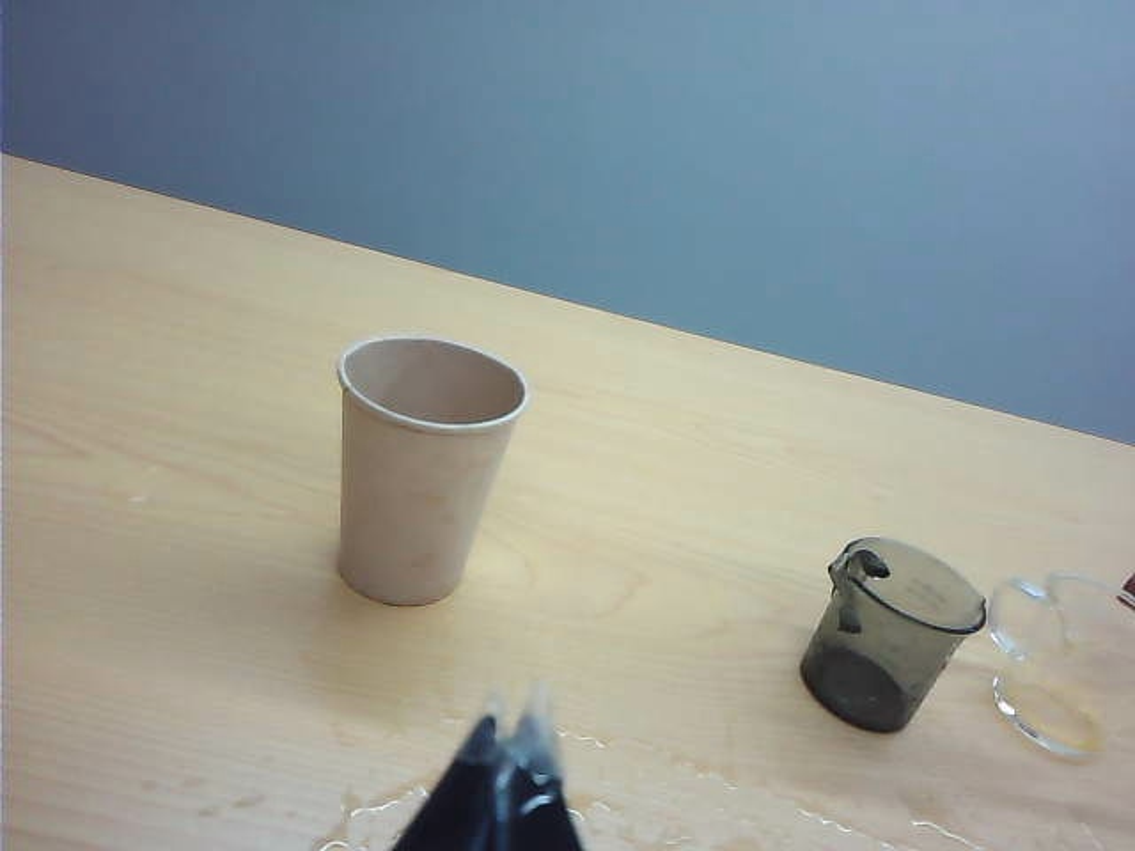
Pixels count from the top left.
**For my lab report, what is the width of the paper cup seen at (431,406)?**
That'd be about 5.8 centimeters.

